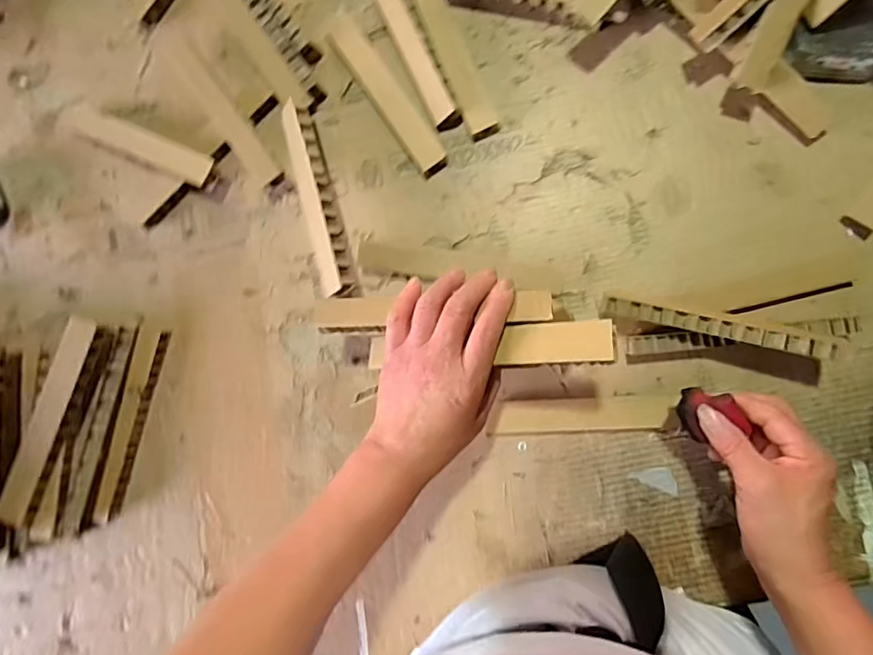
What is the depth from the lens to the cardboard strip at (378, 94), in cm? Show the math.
Opposite edges: (331, 19), (440, 169)
True size parallel to the image plane ≈ 19.5 cm
Size in the image = √((440 - 331)² + (169 - 19)²) = 185 px
Focal length ≈ 510 px
Depth = focal length · true size / size in the image = 510 · 19.5 / 185 = 53.8 cm
